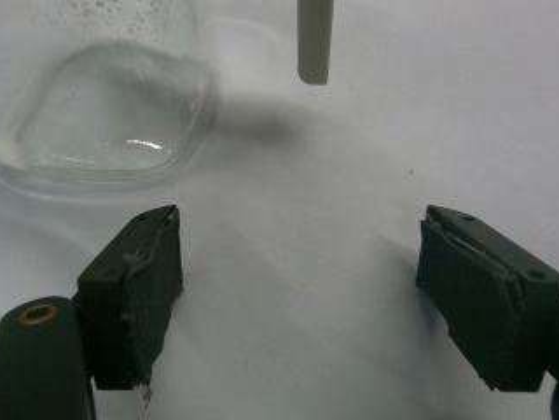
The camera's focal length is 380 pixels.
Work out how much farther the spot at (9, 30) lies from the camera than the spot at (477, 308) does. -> 9.1 centimeters
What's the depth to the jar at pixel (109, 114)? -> 13.7 centimeters
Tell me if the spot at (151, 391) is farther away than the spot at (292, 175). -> No
